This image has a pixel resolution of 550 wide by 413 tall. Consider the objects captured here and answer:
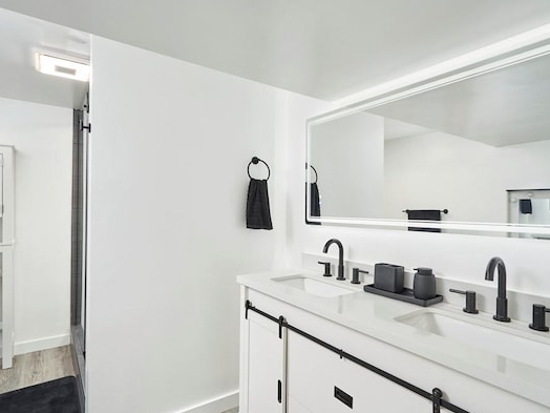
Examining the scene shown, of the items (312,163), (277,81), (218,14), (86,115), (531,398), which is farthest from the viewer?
(86,115)

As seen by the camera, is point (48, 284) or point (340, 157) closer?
point (340, 157)

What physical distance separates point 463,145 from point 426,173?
0.68ft

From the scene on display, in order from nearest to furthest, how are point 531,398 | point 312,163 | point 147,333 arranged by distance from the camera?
point 531,398, point 147,333, point 312,163

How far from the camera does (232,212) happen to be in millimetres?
2227

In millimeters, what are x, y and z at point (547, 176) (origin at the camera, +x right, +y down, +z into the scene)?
(1013, -113, 1221)

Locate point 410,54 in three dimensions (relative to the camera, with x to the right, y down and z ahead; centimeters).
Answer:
(53, -60, 127)

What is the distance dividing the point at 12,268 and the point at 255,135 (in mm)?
2415

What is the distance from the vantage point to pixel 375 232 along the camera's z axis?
1.78 meters

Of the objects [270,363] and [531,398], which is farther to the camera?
[270,363]

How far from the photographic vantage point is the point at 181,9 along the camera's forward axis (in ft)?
3.19

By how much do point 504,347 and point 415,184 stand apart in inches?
31.0

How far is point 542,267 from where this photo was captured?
1.19 metres

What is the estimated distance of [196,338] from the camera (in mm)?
2055

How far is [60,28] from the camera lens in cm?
180

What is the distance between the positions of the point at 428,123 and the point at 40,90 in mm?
3021

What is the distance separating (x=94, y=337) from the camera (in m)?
1.72

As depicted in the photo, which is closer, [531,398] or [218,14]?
[531,398]

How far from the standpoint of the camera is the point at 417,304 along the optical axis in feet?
4.47

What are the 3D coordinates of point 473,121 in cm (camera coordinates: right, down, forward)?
(86, -37, 141)

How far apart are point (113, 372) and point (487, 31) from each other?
2323mm

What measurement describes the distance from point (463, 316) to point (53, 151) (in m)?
3.53

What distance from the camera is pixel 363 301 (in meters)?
1.41
